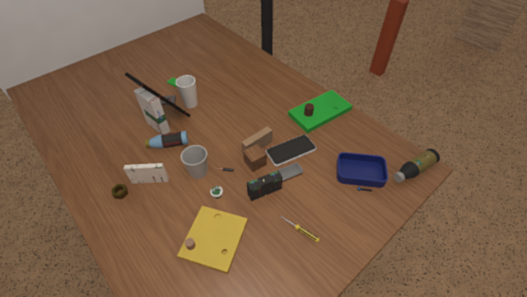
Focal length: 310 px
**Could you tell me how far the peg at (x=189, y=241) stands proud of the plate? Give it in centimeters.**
2.3

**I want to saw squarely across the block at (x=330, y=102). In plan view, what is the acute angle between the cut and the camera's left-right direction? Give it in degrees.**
57

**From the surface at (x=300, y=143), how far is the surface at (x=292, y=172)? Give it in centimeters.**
11.8

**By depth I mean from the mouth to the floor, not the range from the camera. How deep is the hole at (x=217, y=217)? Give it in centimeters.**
0.7

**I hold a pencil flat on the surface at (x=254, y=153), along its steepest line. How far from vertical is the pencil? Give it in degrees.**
90

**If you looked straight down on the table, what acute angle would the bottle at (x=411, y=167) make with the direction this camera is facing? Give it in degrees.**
58

